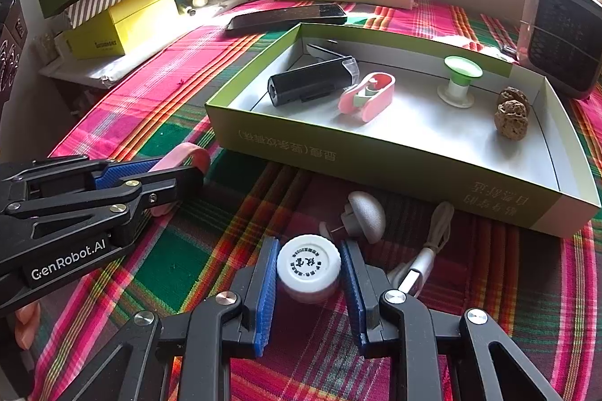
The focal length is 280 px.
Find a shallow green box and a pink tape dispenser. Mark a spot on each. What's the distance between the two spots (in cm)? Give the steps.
Shallow green box: at (518, 192), depth ≈ 10.5 cm
Pink tape dispenser: at (371, 95), depth ≈ 18.7 cm
Gap in the image plane ≈ 8.7 cm
Depth gap = 18.7 − 10.5 = 8.2 cm
Total distance = √(gap in the image plane² + depth gap²) = √(8.7² + 8.2²) = 12.0 cm
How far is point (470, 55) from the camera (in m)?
0.19
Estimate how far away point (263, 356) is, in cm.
10.0
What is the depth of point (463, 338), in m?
0.06
